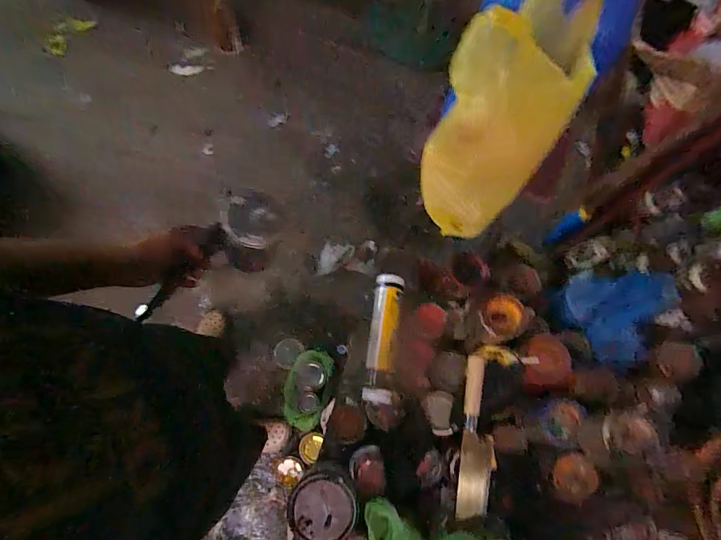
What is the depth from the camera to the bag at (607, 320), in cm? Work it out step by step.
Opposite edges: (553, 300), (678, 300)
Actual size across the line of sight ≈ 23.1 cm
Size in the image = 678 − 553 = 125 px
Focal length ≈ 380 px
Distance = focal length × actual size ÷ size in the image = 380 × 23.1 ÷ 125 = 70.2 cm
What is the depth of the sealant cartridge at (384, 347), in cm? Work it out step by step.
Opposite edges: (389, 274), (377, 406)
Actual size across the line of sight ≈ 22.4 cm
Size in the image = √((389 − 377)² + (406 − 274)²) = 133 px
Distance = focal length × actual size ÷ size in the image = 380 × 22.4 ÷ 133 = 64.0 cm
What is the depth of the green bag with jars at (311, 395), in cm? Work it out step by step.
Opposite edges: (320, 349), (293, 428)
Actual size across the line of sight ≈ 29.3 cm
Size in the image = √((320 − 293)² + (428 − 349)²) = 83 px
Distance = focal length × actual size ÷ size in the image = 380 × 29.3 ÷ 83 = 134.1 cm
